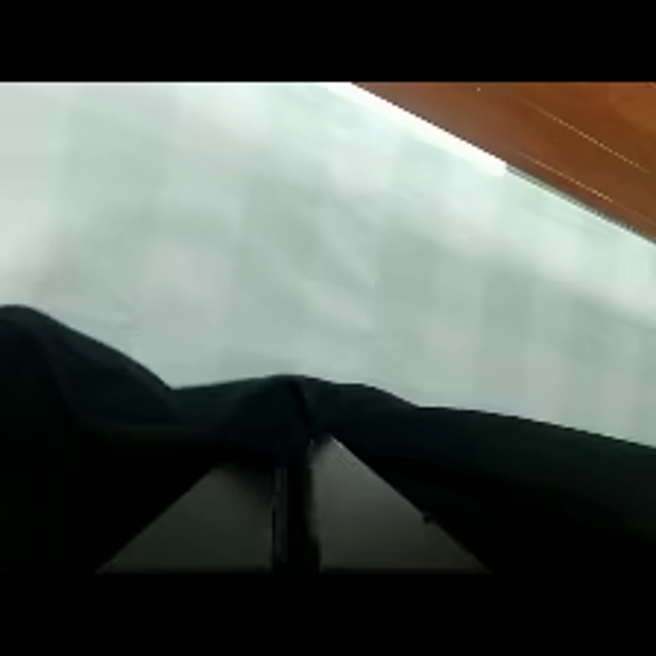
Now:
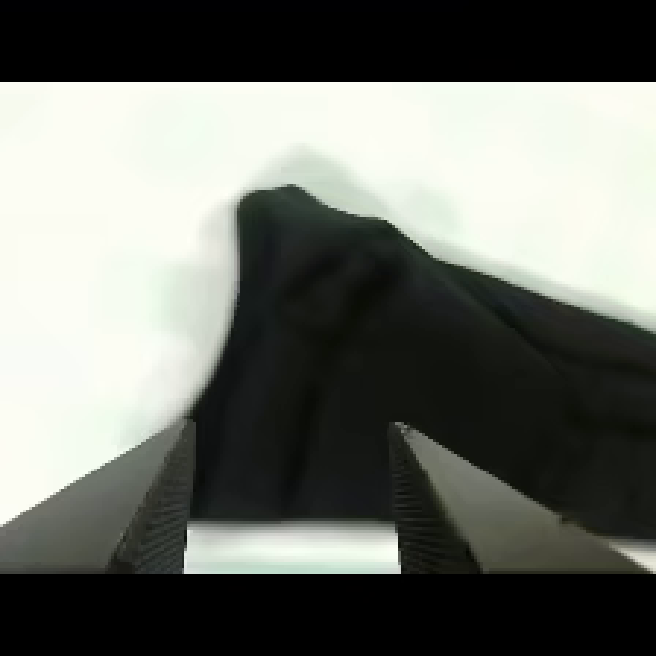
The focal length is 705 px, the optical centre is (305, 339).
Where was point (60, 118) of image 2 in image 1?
out of view
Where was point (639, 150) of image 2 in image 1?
[518, 300]
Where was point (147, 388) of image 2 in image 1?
out of view
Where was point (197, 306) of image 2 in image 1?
out of view
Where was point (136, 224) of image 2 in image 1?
out of view
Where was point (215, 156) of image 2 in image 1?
out of view
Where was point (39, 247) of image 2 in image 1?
out of view
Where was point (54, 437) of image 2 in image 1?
out of view
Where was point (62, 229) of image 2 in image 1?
out of view
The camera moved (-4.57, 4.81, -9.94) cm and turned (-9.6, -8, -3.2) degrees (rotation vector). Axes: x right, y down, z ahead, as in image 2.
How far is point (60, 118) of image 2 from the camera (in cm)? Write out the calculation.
Same point in image 1: out of view, so can't triangulate
Depth by eye ≈ 31.2 cm
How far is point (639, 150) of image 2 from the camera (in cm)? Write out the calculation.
Same point in image 1: (518, 300)
Lens distortion: small
Corrected for the turn = (518, 300) rotated by (9.6, 8, 3.2) degrees = (643, 190)
Disparity in y = 190 - 150 = 40 px
Pixels from centre = 190 - 339 = -149 px
Depth = (focal length · move down - pixels from centre · move ahead) / disparity = (705 · 4.81 - (-149) · (-9.94)) / 40 = (3391.05 - 1481.06) / 40 = 1909.99 / 40 = 47.7 cm
